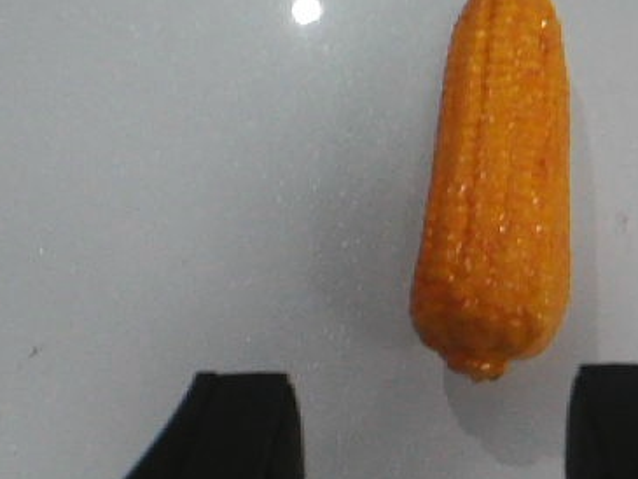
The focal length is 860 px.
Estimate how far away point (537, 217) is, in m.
0.242
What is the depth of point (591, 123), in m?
0.299
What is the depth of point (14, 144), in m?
0.312
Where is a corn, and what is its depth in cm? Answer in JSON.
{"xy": [492, 285], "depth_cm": 23.5}
